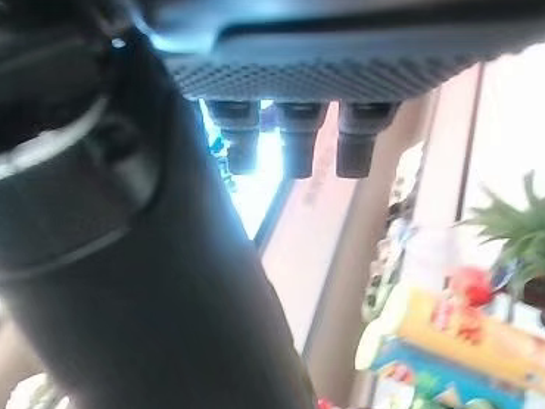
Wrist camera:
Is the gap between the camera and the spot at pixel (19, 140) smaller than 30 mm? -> No.
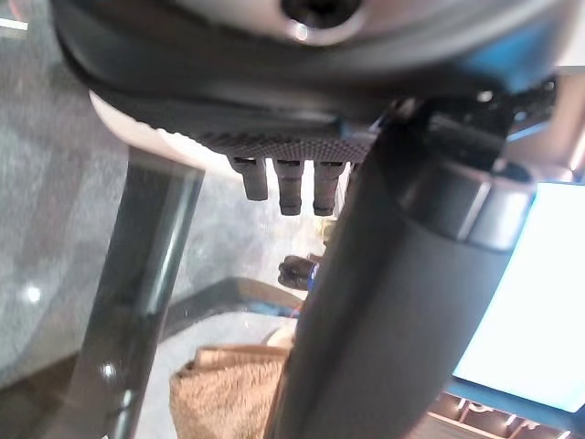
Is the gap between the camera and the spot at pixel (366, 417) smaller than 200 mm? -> Yes.
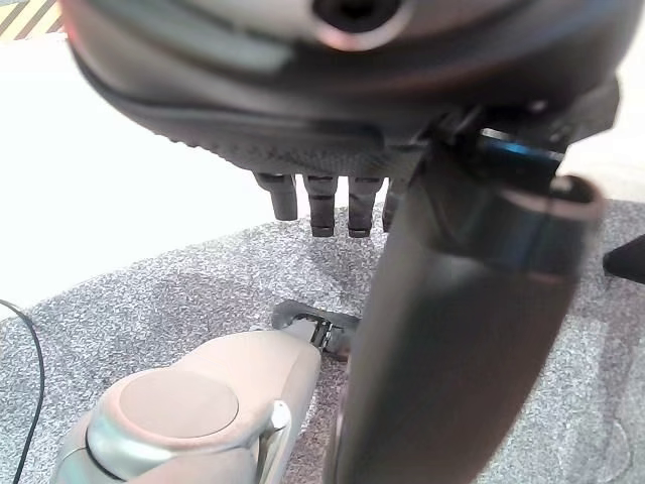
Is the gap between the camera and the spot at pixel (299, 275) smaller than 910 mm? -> Yes.
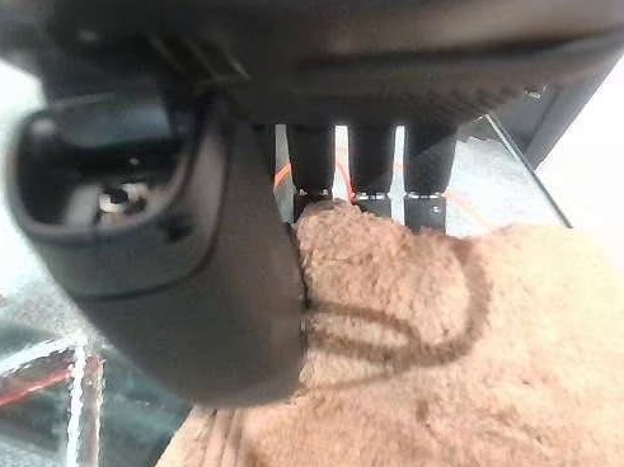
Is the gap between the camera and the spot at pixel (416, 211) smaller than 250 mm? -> Yes.
